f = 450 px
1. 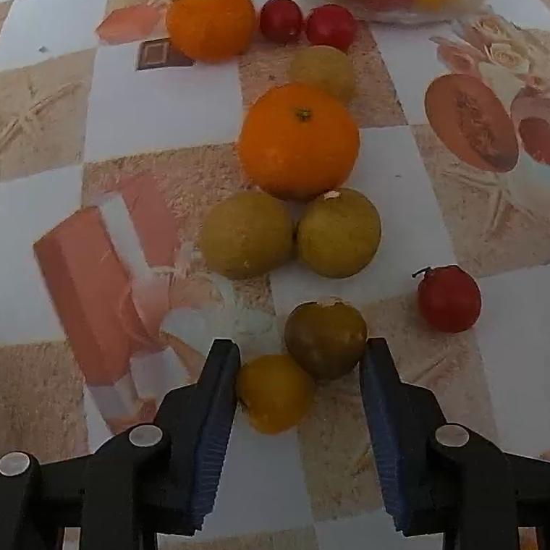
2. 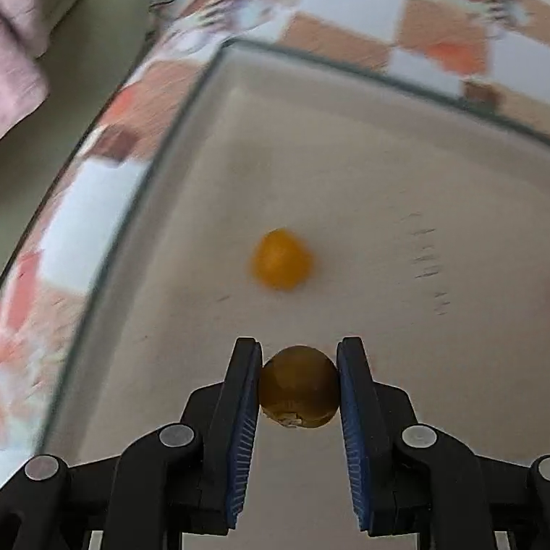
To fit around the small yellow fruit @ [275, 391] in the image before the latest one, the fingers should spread 2cm.
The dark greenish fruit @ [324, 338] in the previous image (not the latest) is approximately 2cm in width.
